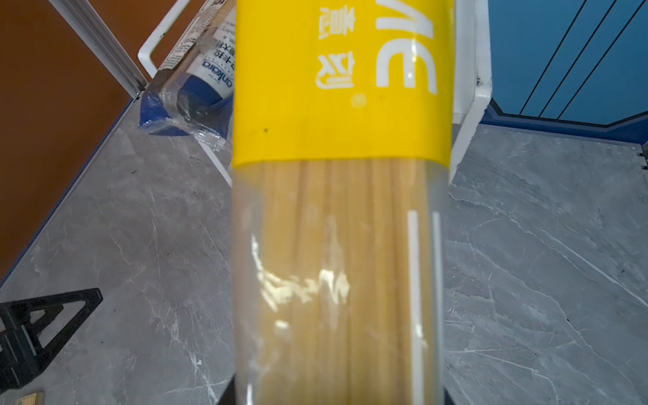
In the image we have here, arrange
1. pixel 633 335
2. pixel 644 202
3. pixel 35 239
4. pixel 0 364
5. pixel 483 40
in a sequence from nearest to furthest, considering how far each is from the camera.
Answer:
pixel 483 40, pixel 0 364, pixel 633 335, pixel 644 202, pixel 35 239

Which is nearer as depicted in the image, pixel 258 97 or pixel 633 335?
pixel 258 97

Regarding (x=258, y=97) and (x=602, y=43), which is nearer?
(x=258, y=97)

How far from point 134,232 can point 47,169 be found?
0.26 m

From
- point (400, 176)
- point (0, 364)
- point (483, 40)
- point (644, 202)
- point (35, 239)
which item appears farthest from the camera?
point (35, 239)

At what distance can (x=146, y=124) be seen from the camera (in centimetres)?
24.2

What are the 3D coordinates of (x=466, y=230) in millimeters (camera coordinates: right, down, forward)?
(252, 44, 530)

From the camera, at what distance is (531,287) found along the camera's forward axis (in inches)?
18.93

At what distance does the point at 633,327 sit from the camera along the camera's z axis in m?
0.44

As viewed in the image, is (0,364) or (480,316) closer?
(0,364)

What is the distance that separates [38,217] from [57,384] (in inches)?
13.43

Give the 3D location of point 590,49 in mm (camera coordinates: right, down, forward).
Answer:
(436, -234, 452)

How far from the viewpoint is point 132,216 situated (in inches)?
24.81

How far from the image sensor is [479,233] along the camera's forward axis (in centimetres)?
52.5

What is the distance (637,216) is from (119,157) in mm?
1022

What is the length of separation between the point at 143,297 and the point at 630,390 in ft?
2.43

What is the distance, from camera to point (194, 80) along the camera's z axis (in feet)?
0.75

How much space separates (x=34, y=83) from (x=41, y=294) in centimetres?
38.2

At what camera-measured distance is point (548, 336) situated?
45.1 cm

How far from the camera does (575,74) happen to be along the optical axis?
0.49m

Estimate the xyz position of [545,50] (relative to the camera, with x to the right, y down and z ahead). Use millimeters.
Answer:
(376, -242, 474)

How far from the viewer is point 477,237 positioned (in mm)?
523

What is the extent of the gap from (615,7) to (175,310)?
80.6 cm
